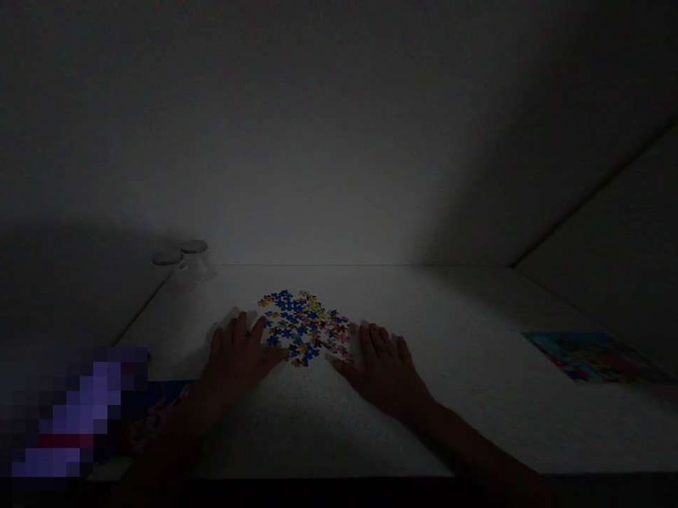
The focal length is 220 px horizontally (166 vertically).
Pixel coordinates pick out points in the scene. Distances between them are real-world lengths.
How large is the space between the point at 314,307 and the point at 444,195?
492mm

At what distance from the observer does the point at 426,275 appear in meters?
0.686

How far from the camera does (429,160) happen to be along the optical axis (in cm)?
59.9

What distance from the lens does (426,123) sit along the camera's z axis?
568mm

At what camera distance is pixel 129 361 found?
29.5 cm

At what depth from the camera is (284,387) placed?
31.2cm

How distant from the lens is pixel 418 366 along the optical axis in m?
0.694

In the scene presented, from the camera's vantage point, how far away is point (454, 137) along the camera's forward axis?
57.9 cm

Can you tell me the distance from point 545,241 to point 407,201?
1.094 ft

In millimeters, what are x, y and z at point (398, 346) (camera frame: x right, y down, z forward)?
(97, 212, 411)

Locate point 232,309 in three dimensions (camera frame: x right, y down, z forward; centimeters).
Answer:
(-21.5, 15.0, 41.2)

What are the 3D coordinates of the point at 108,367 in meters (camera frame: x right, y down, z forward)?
(-0.326, 0.218, 0.252)

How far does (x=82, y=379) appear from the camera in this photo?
22.4cm

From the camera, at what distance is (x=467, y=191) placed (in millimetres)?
623

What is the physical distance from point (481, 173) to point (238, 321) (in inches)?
27.47
